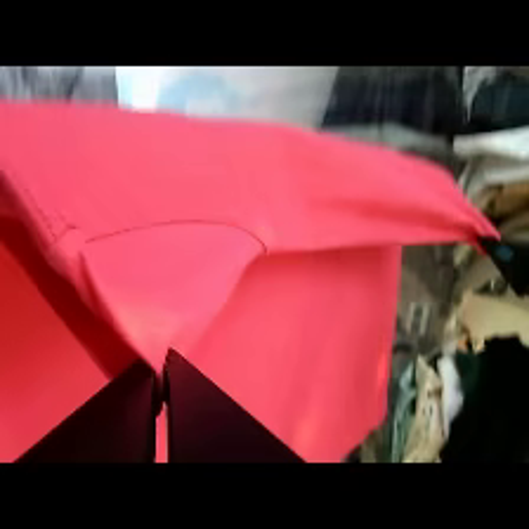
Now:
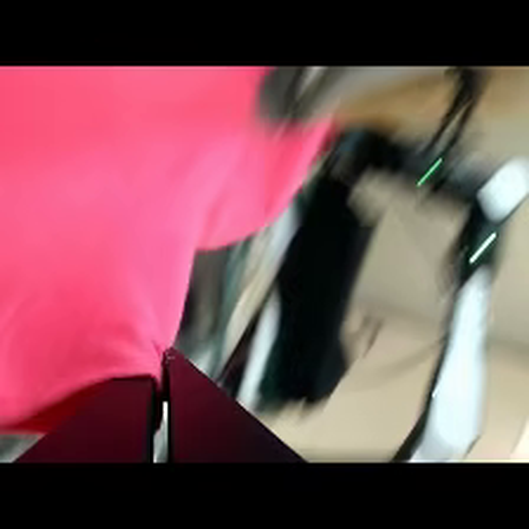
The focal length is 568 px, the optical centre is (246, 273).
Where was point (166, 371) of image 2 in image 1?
on the gripper
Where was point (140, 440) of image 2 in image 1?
on the gripper
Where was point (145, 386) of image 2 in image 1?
on the gripper
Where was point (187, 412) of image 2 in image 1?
on the gripper
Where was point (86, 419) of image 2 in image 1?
on the gripper
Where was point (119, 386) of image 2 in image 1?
on the gripper
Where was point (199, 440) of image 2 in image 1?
on the gripper
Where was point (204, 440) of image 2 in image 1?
on the gripper
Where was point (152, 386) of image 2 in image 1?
on the gripper
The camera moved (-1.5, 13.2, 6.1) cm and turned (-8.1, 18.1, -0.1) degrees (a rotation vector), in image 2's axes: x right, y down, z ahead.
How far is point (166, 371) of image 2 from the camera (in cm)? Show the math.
In image 1: it moves with the camera, so can't triangulate
Depth by eye ≈ 14.4 cm
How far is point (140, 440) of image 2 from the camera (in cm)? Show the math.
In image 1: it moves with the camera, so can't triangulate
Depth by eye ≈ 11.8 cm
